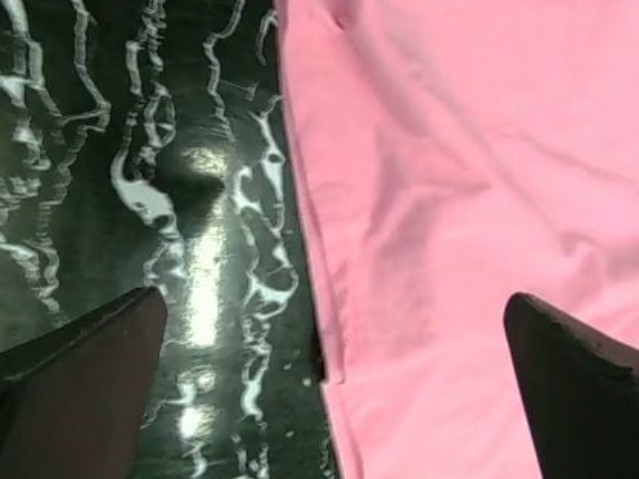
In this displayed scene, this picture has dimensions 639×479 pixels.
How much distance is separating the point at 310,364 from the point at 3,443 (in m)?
0.247

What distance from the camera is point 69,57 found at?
0.253m

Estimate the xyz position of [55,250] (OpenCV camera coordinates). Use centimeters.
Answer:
(-11.5, 0.5, 26.5)

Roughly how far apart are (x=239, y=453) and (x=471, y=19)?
10.40 inches

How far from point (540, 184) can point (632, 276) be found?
10.9cm

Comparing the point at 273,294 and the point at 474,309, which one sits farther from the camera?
the point at 474,309

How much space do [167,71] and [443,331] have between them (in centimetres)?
20.8

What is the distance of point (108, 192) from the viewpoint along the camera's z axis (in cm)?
26.9

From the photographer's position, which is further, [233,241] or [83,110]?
[233,241]

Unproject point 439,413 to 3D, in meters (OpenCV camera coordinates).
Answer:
(0.073, 0.106, 0.360)

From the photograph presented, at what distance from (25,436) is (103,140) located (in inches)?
7.81

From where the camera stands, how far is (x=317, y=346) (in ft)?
1.057

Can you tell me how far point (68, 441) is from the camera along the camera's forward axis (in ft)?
0.328

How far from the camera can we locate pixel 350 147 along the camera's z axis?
308mm

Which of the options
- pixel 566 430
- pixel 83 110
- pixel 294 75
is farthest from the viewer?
pixel 294 75

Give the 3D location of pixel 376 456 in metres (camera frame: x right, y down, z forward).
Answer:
(0.033, 0.127, 0.349)

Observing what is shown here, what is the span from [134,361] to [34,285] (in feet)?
0.524

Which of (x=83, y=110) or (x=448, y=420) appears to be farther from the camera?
(x=448, y=420)

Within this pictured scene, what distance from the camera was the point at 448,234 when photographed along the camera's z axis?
1.114 ft

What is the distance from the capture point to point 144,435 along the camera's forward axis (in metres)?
0.296

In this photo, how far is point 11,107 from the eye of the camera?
0.817 ft

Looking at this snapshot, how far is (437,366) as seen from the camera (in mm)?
353

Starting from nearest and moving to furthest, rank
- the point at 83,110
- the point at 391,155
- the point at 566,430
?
the point at 566,430
the point at 83,110
the point at 391,155
